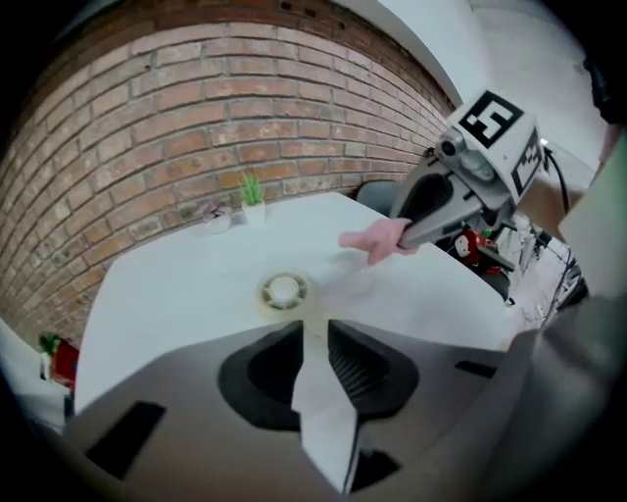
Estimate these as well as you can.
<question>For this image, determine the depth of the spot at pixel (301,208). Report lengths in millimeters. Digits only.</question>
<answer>423</answer>
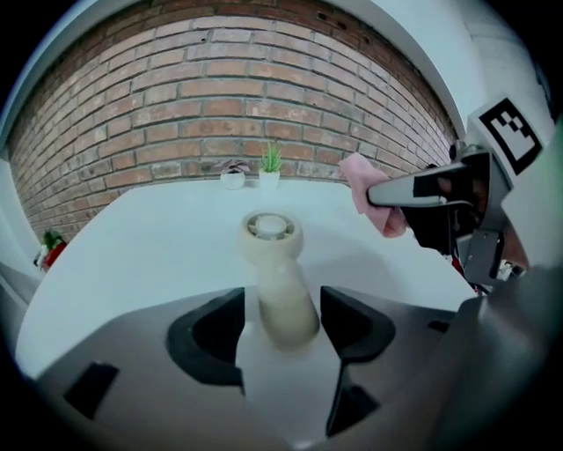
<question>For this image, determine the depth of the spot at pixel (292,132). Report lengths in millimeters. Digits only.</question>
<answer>365</answer>
